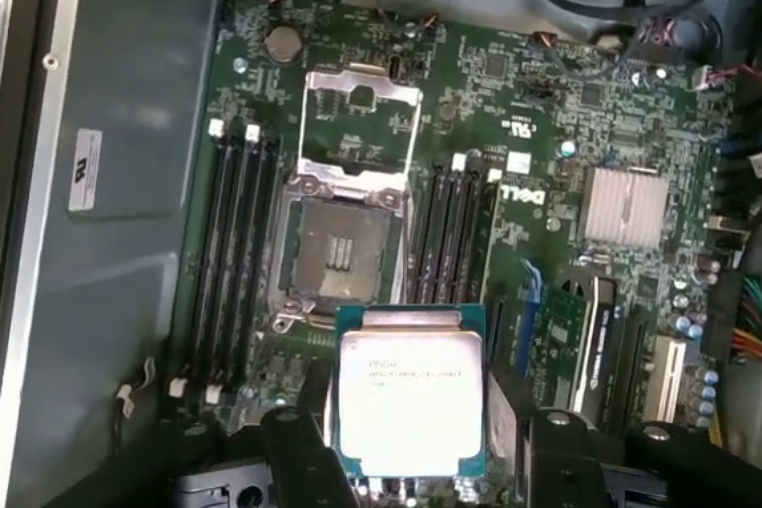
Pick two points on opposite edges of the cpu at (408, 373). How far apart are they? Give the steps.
Actual span ≈ 4.9 cm
Opposite edges: (408, 306), (408, 476)
Apparent span = 476 − 306 = 170 px
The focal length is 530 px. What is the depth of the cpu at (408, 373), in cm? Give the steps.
Distance = focal length × actual span ÷ apparent span = 530 × 4.9 ÷ 170 = 15.3 cm
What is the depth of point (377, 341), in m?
0.152
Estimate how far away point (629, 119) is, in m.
0.306
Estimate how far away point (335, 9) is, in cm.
30.4
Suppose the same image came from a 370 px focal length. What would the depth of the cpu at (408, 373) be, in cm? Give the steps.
Distance = focal length × actual span ÷ apparent span = 370 × 4.9 ÷ 170 = 10.7 cm
